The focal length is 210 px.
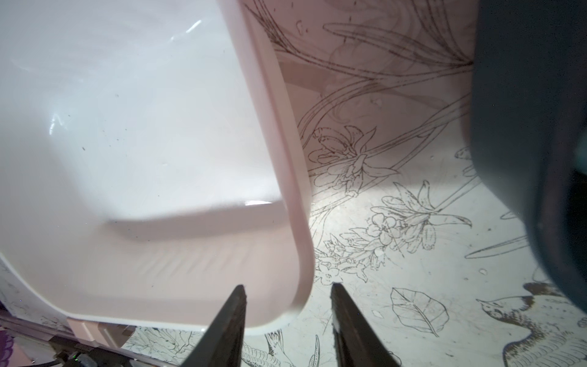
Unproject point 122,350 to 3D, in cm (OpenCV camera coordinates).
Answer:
(-26.5, 25.4, 32.8)

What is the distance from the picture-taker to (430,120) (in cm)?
10.6

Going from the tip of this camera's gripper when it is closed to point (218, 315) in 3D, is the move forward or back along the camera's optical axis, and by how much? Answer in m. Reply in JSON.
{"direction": "back", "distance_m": 0.019}

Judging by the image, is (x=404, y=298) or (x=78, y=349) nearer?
(x=404, y=298)

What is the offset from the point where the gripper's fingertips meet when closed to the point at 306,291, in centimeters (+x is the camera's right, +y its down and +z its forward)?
(0.7, -0.2, 0.1)

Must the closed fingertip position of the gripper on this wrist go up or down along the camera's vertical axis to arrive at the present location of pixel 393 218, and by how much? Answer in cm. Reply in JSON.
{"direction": "up", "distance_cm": 2.8}

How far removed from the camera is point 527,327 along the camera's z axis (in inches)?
5.19

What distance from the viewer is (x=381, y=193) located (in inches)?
4.98

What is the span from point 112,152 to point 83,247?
91 millimetres

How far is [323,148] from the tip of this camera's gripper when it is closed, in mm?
78

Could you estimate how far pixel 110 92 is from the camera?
0.152 meters

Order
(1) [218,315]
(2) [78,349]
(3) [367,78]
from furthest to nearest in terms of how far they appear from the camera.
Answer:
(2) [78,349] → (3) [367,78] → (1) [218,315]

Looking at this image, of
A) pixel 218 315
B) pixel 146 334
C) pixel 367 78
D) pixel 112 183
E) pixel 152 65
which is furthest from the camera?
pixel 146 334

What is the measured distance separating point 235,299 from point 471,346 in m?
0.179

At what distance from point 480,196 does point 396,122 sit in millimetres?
59

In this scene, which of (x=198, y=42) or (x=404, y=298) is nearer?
(x=198, y=42)

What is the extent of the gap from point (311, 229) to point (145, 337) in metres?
0.314

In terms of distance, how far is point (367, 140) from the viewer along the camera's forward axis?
4.62 inches

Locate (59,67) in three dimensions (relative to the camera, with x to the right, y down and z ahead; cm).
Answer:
(-17.2, -7.8, 15.4)

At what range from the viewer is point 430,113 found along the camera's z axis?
104 millimetres

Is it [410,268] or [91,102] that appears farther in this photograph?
[91,102]

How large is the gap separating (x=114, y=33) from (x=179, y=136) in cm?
7.0

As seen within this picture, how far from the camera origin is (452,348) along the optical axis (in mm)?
153

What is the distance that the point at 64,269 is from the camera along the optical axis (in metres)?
0.175

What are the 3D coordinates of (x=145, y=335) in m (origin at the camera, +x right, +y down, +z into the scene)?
(-0.200, 0.202, 0.287)

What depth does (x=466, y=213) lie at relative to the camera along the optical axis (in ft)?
0.384

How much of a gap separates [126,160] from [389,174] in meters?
0.202
